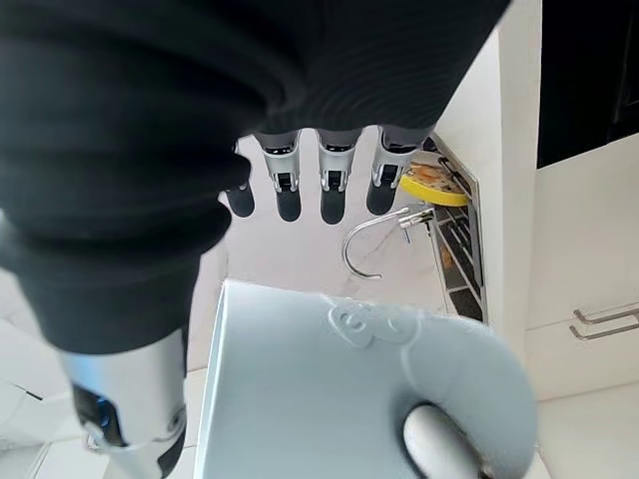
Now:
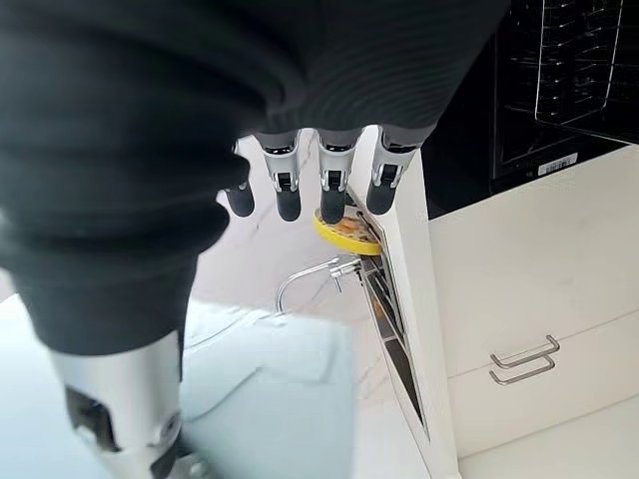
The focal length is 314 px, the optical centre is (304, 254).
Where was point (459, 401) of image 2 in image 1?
[532, 353]
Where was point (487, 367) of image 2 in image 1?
[569, 322]
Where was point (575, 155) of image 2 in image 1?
out of view
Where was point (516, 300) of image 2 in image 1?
[616, 256]
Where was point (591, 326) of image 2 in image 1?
out of view
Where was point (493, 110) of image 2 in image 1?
[624, 45]
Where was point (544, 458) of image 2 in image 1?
[615, 412]
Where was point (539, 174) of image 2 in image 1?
out of view
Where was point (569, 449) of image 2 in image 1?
out of view
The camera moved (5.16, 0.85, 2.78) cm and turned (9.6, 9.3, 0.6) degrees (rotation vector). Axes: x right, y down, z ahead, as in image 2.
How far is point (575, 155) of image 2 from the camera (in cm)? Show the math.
Match in image 1: out of view, so can't triangulate
Depth ≈ 42.2 cm
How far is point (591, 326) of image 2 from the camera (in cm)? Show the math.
Match in image 1: out of view, so can't triangulate
Depth ≈ 65.2 cm
